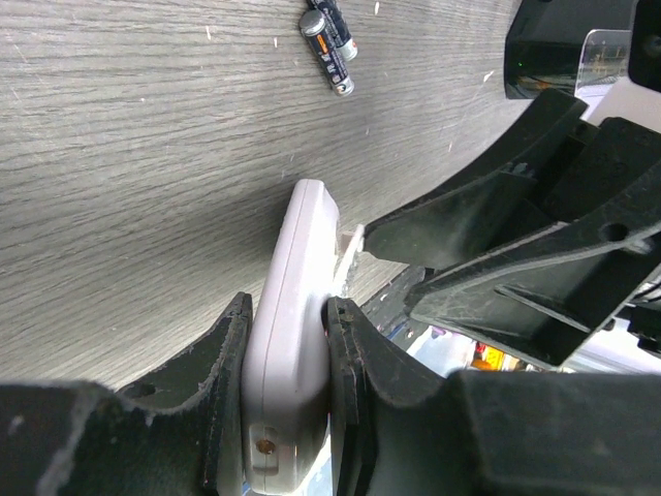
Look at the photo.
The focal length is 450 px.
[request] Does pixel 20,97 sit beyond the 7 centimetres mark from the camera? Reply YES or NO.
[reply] YES.
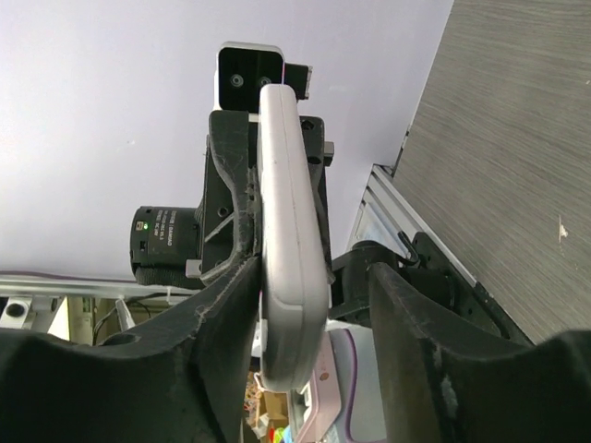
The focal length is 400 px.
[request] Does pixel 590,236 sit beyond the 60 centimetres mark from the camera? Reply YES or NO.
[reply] NO.
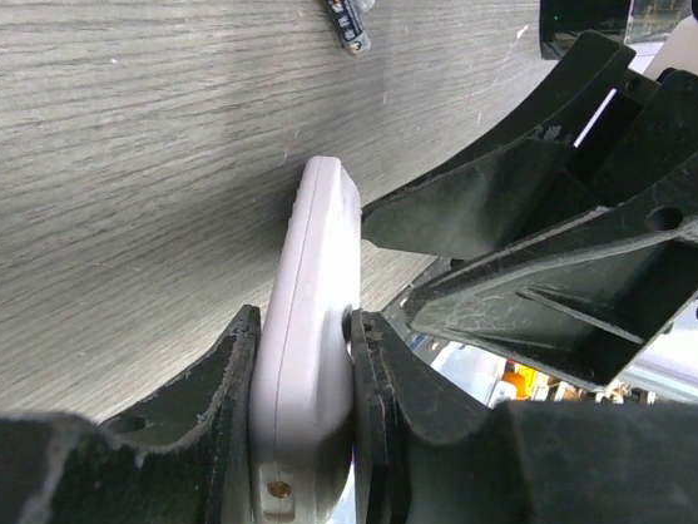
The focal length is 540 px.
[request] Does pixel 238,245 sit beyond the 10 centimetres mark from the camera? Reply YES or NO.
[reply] YES.
